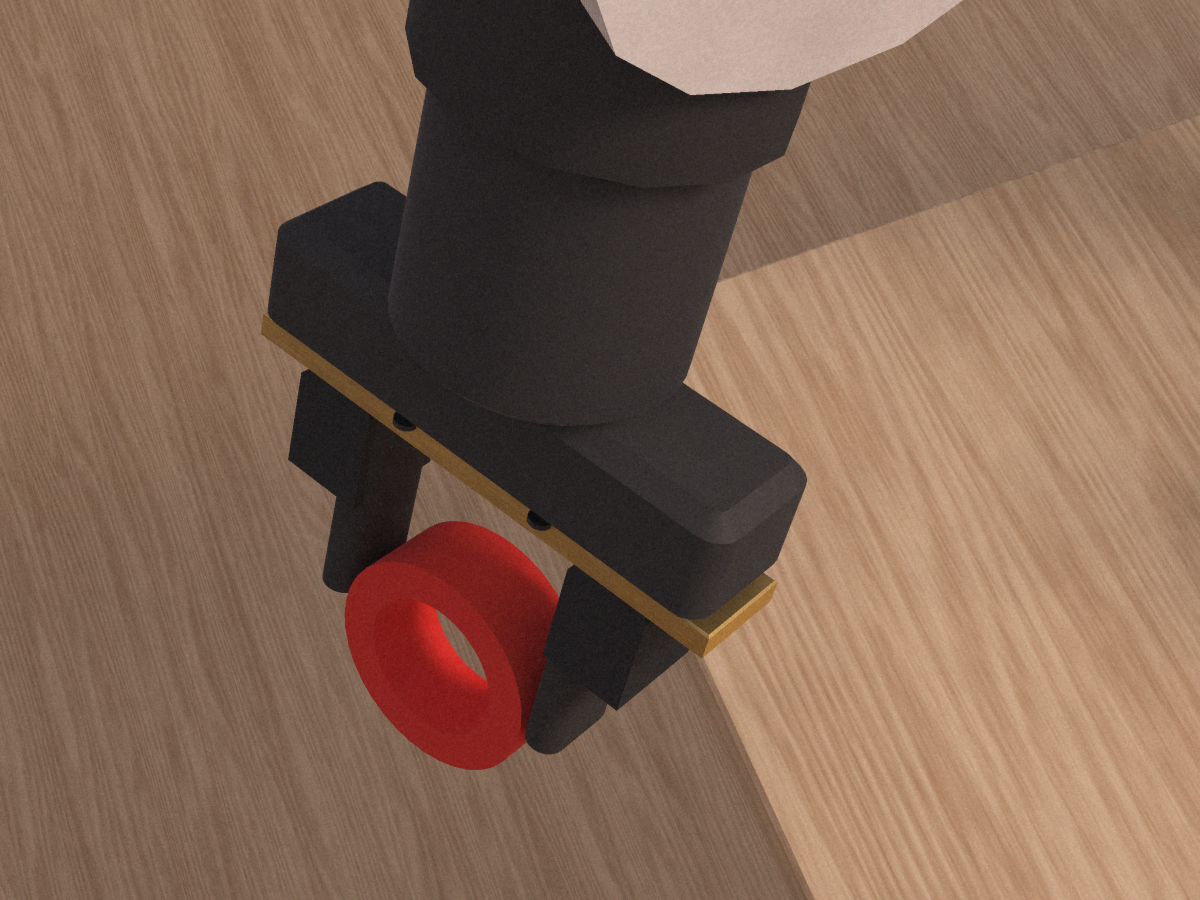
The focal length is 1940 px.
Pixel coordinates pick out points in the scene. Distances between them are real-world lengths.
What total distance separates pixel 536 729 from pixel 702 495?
79 mm

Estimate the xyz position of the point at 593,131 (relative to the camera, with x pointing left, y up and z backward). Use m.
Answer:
(0.001, 0.047, -0.286)

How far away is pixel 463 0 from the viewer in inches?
11.26

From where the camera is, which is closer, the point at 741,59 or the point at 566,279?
the point at 741,59

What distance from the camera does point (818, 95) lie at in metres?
1.83

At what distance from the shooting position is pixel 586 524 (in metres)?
0.34

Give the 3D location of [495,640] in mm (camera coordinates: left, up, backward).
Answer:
(21, -38, -381)

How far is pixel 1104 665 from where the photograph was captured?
699 millimetres

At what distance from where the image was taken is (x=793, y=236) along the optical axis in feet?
5.75

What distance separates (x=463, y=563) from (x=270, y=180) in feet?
4.77

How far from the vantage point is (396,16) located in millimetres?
1882

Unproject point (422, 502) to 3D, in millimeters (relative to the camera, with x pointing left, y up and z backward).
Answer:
(149, -44, -1630)

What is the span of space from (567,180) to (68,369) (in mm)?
1473

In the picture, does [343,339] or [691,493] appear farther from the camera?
[343,339]

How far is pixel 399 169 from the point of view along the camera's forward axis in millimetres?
1794

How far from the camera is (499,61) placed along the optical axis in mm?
285

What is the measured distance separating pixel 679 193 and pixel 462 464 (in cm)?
8.3

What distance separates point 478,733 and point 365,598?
3.7 centimetres

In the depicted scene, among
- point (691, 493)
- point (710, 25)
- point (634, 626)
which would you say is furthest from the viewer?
point (634, 626)

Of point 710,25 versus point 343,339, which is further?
point 343,339

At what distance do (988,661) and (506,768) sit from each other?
33.97 inches

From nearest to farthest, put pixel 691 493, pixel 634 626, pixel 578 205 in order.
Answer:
1. pixel 578 205
2. pixel 691 493
3. pixel 634 626

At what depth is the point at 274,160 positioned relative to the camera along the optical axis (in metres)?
1.80
